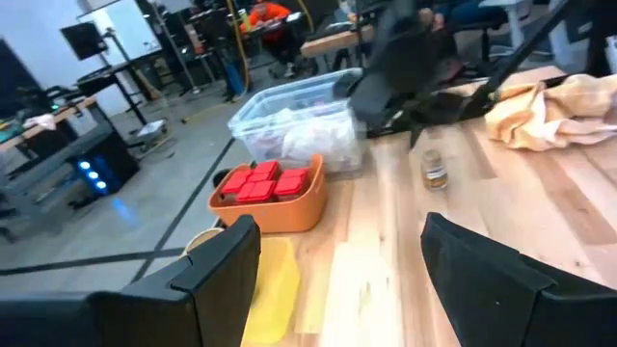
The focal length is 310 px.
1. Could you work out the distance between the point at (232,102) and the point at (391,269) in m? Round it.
4.8m.
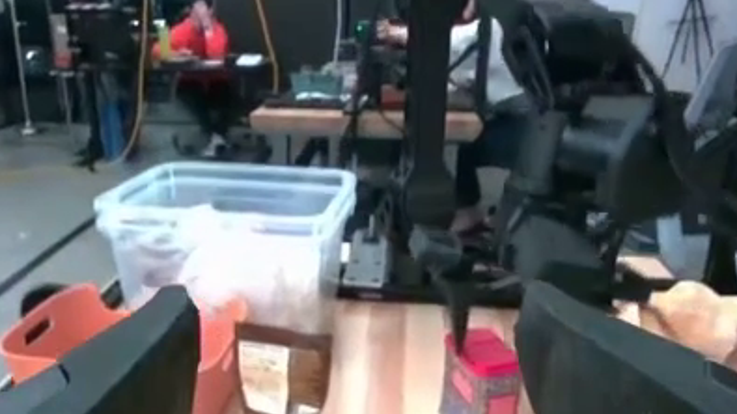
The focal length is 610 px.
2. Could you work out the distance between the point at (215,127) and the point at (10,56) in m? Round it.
2.0m.
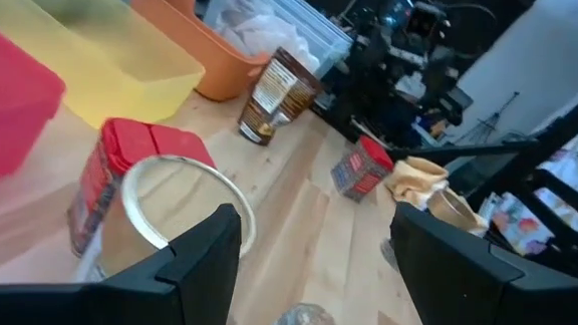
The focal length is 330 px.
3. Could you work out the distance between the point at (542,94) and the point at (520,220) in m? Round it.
2.6m.
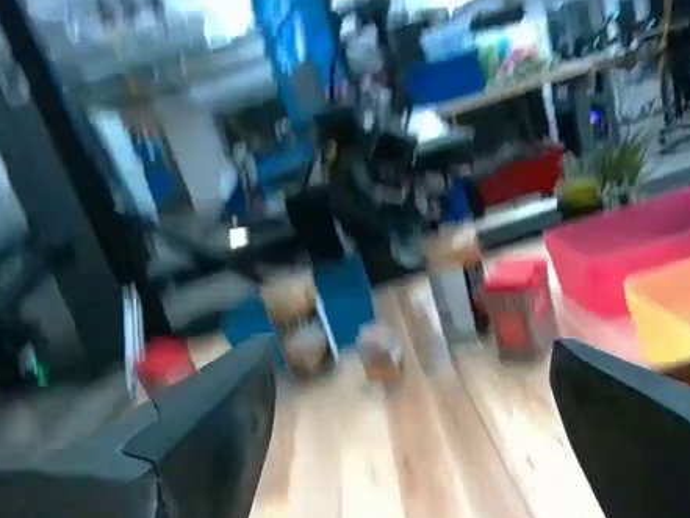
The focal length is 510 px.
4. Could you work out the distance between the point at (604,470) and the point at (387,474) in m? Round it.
0.3m.
